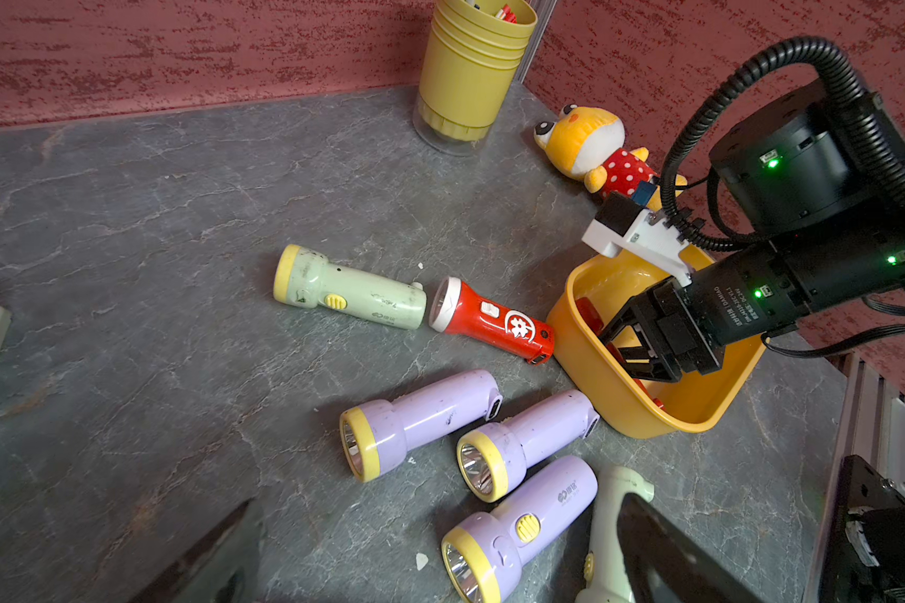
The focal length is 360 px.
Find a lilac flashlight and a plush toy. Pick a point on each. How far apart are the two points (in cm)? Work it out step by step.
Lilac flashlight: at (492, 544), depth ≈ 21.1 cm
Plush toy: at (580, 141), depth ≈ 49.0 cm
Gap in the image plane ≈ 38.7 cm
Depth gap = 49.0 − 21.1 = 27.9 cm
Total distance = √(gap in the image plane² + depth gap²) = √(38.7² + 27.9²) = 47.7 cm
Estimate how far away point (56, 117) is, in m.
0.35
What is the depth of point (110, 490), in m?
0.21
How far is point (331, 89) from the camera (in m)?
0.51
